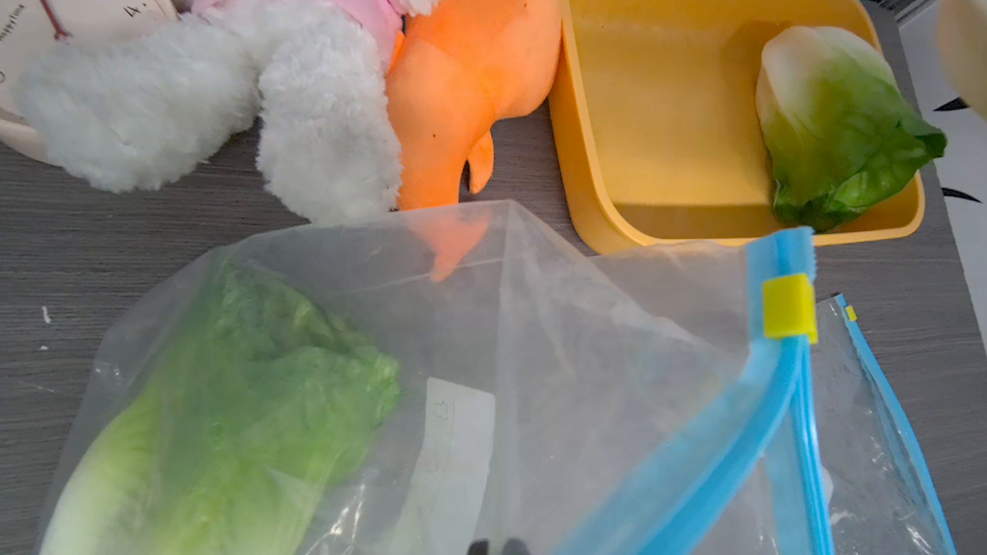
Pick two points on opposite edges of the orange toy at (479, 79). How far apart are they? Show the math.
Real span ≈ 10.6 cm
Endpoints: (399, 49), (541, 102)
Span in the image = √((541 - 399)² + (102 - 49)²) = 152 px
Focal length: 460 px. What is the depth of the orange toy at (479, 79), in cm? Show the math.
Distance = focal length × real span / span in the image = 460 × 10.6 / 152 = 32.1 cm
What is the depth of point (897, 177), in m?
0.380
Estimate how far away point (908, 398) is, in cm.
46.6
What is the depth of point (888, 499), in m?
0.420
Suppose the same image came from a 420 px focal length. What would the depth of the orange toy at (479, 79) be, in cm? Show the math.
Distance = focal length × real span / span in the image = 420 × 10.6 / 152 = 29.3 cm
